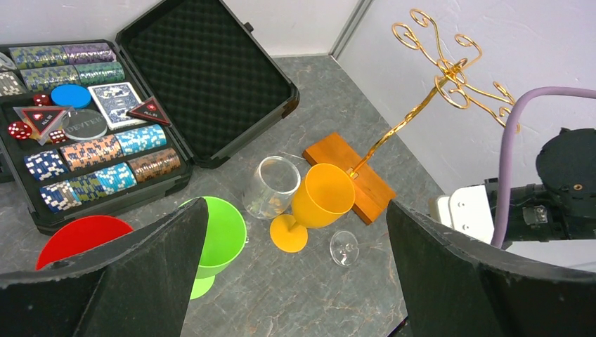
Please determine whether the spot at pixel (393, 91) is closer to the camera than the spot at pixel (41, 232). No
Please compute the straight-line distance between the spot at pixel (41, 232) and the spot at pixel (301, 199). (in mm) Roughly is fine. 338 mm
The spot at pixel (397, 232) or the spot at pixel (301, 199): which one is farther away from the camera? The spot at pixel (301, 199)
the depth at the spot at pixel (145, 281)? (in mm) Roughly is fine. 88 mm
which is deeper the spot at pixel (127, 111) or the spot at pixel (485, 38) The spot at pixel (485, 38)
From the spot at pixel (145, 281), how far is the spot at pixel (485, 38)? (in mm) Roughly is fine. 840 mm
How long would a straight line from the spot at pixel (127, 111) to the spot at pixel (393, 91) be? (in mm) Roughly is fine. 714 mm
